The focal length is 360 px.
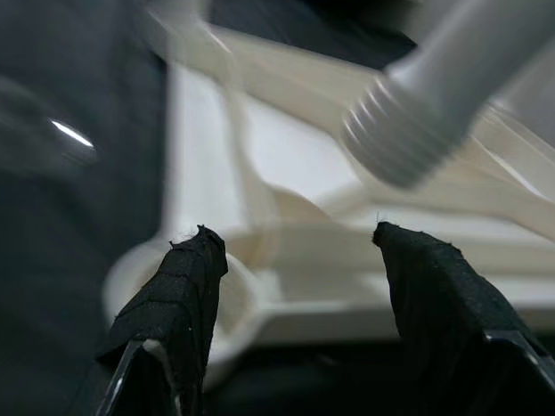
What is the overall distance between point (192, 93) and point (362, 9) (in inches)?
30.17

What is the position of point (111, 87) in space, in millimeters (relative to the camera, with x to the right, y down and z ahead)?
(-132, -96, 287)

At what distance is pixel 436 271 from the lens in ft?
0.240

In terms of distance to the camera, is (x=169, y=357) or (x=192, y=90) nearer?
(x=169, y=357)

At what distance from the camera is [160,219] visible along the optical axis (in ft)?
0.675

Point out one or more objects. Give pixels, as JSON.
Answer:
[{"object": "round corner socket", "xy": [236, 303]}]

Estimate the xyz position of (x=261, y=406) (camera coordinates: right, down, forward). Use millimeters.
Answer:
(-7, 83, 151)

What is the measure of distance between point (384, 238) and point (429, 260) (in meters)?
0.023

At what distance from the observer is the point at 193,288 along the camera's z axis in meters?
0.074

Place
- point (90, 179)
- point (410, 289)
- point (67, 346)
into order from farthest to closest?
point (90, 179), point (67, 346), point (410, 289)

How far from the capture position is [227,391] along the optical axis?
0.495 feet

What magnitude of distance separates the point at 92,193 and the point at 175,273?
0.504 ft

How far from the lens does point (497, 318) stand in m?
0.061

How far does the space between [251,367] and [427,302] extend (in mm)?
108

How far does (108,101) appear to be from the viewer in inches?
10.73

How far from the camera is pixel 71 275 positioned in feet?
0.543

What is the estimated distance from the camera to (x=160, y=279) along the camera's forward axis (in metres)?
0.075
